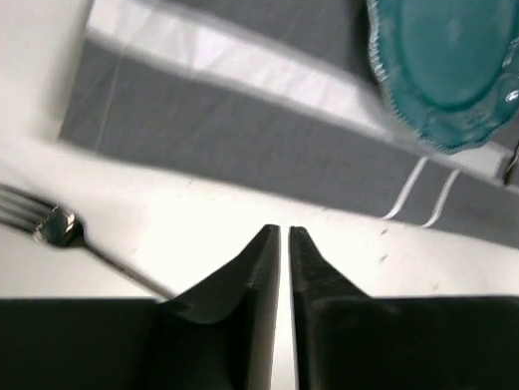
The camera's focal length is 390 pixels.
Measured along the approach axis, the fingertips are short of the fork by two inches.
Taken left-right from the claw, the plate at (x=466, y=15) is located six inches to the right.
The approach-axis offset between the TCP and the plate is nine inches.
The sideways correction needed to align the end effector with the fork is five inches to the left.
